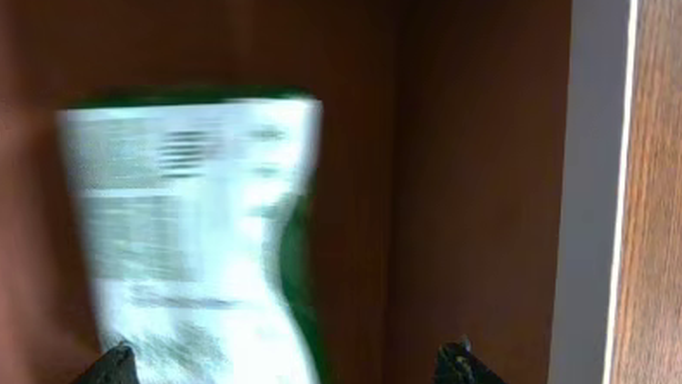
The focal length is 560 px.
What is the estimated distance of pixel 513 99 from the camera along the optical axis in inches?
4.89

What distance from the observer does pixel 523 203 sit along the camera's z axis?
124 millimetres

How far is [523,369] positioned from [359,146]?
80 mm

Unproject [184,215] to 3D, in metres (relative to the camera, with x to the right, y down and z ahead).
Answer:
(-0.036, 0.005, 0.125)

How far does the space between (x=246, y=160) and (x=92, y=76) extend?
0.192 ft

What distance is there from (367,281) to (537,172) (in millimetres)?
80

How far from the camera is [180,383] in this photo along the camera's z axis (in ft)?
0.432

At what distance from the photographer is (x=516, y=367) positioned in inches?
5.08

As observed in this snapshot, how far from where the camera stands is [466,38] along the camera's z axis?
0.140 metres

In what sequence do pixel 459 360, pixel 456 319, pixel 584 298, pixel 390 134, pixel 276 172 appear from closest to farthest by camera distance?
pixel 459 360
pixel 584 298
pixel 276 172
pixel 456 319
pixel 390 134

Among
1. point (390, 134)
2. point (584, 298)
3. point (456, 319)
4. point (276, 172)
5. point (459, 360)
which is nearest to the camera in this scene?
point (459, 360)

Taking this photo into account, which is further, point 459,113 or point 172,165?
point 459,113

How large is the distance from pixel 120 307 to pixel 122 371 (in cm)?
4.5

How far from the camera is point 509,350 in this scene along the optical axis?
13.1 centimetres

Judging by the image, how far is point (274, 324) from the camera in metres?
0.135

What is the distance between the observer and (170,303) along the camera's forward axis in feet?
0.420

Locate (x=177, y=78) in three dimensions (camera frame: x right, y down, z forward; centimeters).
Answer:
(-4.7, -3.3, 15.8)

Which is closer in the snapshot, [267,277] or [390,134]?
[267,277]

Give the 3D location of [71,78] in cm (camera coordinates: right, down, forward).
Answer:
(-7.5, -3.1, 14.9)

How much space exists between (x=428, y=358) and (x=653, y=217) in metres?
0.111

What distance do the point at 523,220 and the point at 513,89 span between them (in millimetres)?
28

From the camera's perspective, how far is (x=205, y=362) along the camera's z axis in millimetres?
132

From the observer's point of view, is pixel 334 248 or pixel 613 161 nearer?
pixel 613 161
